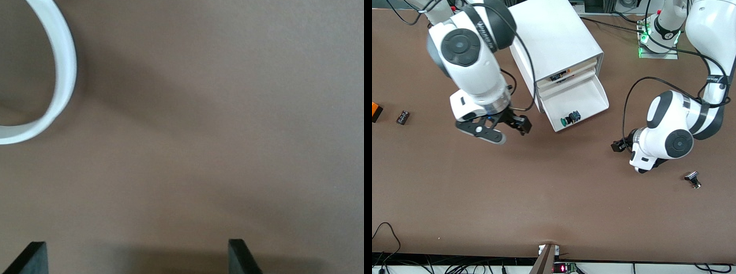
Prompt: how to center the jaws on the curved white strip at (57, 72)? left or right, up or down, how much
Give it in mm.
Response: left by 74 mm, up by 103 mm

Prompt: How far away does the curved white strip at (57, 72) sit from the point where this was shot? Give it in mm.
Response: about 256 mm

